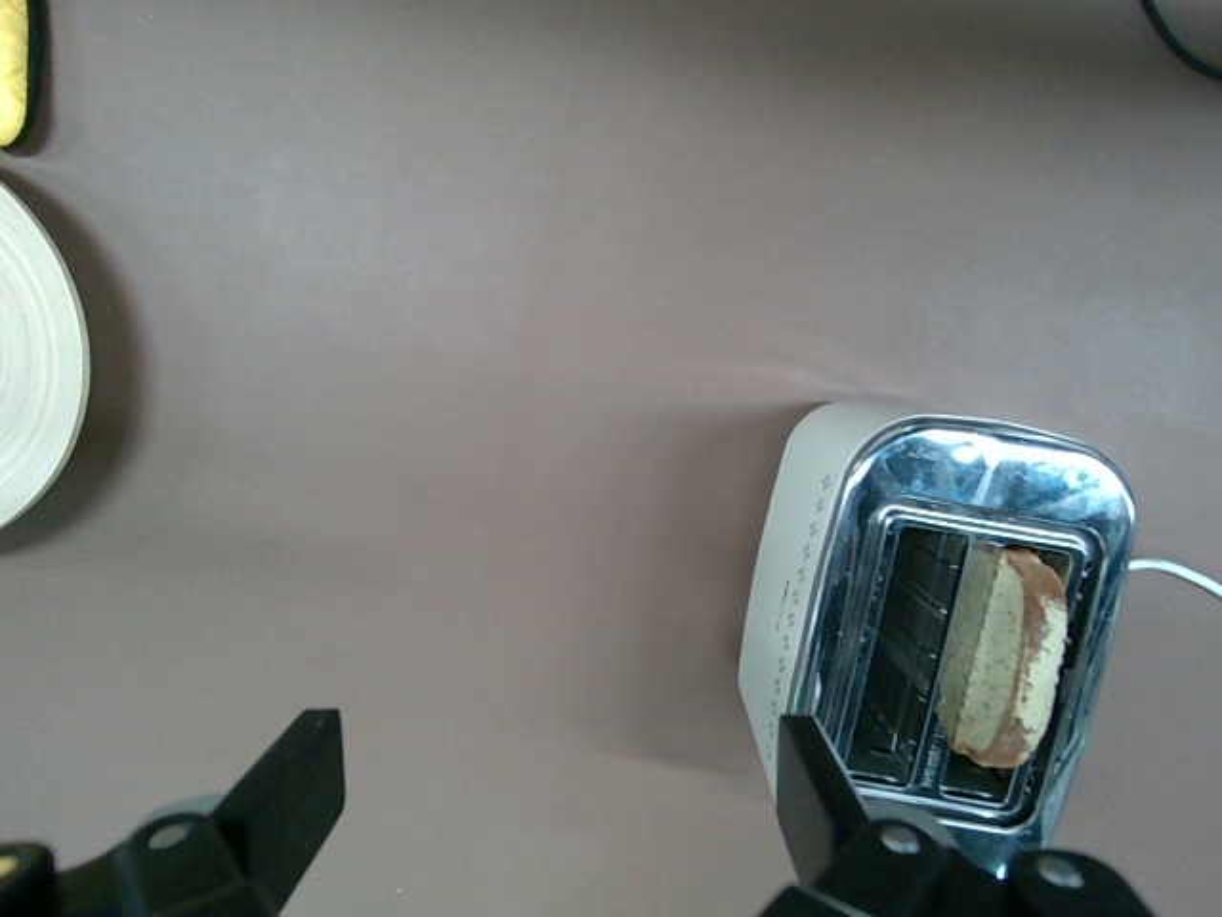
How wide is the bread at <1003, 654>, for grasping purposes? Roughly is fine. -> About 53 mm
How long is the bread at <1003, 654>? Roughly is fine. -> About 105 mm
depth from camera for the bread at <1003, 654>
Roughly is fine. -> About 341 mm
